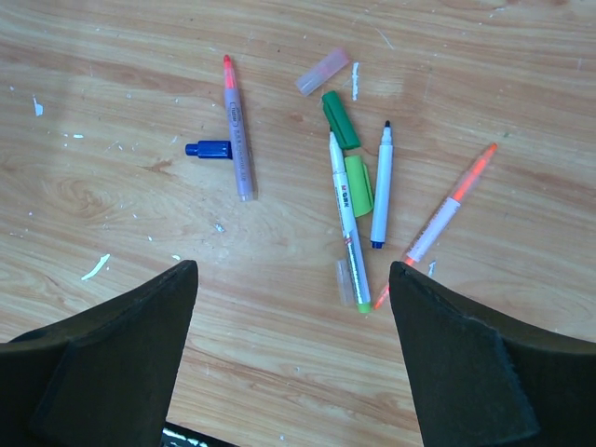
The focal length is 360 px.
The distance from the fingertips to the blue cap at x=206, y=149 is 143 mm.
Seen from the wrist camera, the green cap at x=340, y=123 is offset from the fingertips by 37 mm to the right.
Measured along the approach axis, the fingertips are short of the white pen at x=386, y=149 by 114 mm.
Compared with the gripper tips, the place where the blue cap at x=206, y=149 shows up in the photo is higher.
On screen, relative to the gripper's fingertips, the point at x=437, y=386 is lower.
